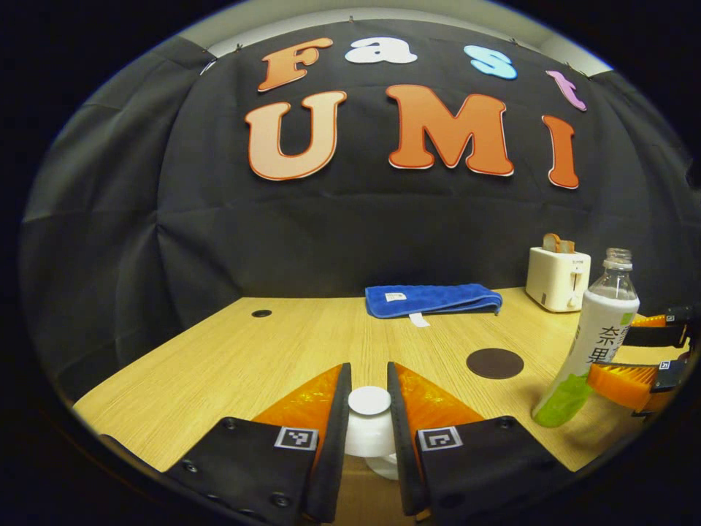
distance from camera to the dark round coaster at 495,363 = 28.6 cm
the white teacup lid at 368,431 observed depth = 8.0 cm
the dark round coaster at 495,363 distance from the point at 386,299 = 35.0 cm
